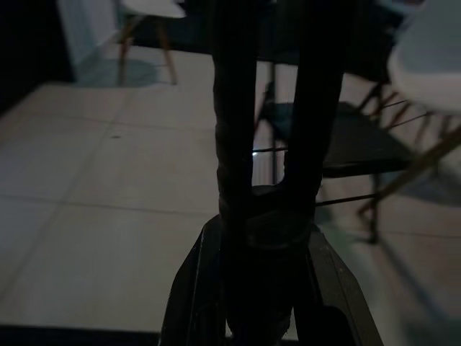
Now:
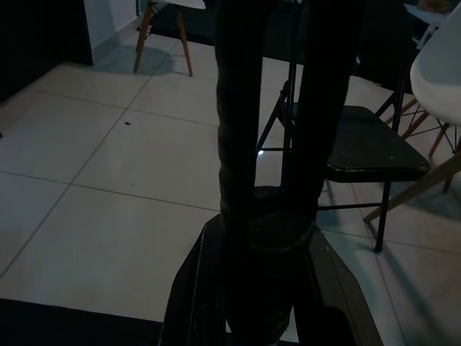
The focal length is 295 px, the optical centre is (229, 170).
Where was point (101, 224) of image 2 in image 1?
[97, 240]
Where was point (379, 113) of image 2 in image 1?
[361, 107]
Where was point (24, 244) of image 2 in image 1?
[18, 267]
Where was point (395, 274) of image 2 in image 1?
[393, 263]
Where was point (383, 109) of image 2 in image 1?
[365, 102]
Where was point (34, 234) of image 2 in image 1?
[28, 257]
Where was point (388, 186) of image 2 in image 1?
[377, 177]
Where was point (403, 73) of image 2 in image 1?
[381, 66]
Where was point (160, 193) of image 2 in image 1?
[154, 204]
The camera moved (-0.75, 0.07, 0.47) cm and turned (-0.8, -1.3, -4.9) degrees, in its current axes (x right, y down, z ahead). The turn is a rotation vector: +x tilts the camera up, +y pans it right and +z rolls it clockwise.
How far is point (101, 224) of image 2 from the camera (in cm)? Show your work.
In image 1: (97, 240)
Lens distortion: small
With the camera's turn undone = (97, 240) rotated by (0.8, 1.3, 4.9) degrees = (100, 224)
Parallax in x = 100 − 101 = -1 px, too small to triangulate
Estimated depth ≈ 92.2 cm
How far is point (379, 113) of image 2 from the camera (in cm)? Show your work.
In image 1: (361, 107)
Lens distortion: small
With the camera's turn undone = (361, 107) rotated by (0.8, 1.3, 4.9) degrees = (375, 114)
Parallax in x = 375 − 379 = -4 px, too small to triangulate
Estimated depth ≈ 101.2 cm
